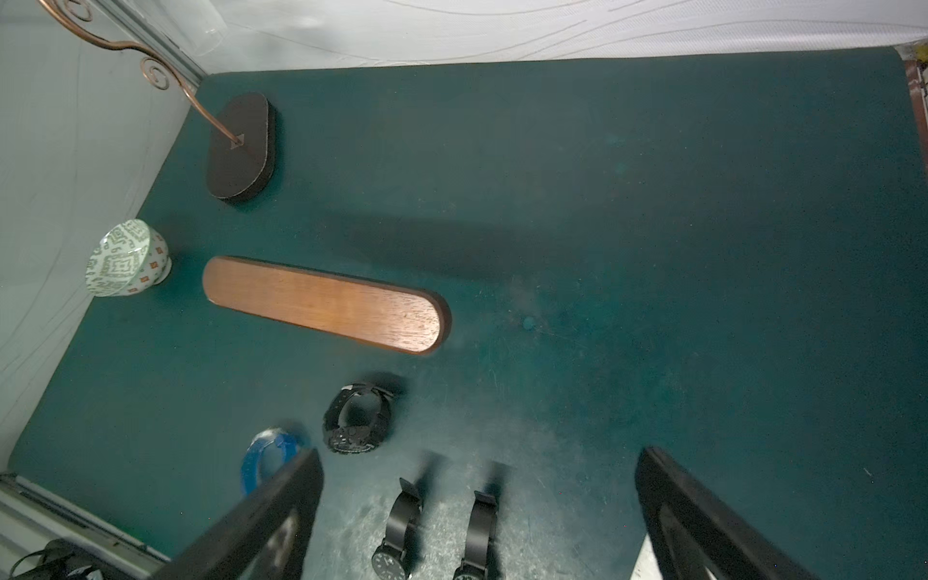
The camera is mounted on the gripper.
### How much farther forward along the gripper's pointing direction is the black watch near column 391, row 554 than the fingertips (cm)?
Estimated 10.9 centimeters.

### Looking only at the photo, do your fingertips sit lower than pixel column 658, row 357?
Yes.

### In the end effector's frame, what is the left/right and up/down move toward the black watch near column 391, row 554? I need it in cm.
It's 8.2 centimeters to the left and 27.3 centimeters down.

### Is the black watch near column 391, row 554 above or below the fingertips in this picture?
In the picture, the black watch near column 391, row 554 is below the fingertips.

